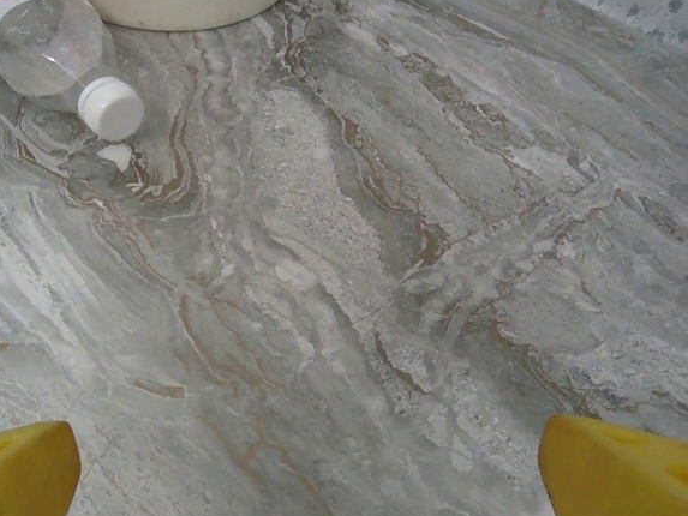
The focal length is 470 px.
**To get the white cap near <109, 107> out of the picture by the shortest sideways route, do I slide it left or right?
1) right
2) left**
2) left

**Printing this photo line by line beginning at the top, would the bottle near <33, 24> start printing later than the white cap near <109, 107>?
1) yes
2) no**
2) no

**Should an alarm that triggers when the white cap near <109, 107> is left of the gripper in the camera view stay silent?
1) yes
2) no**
2) no

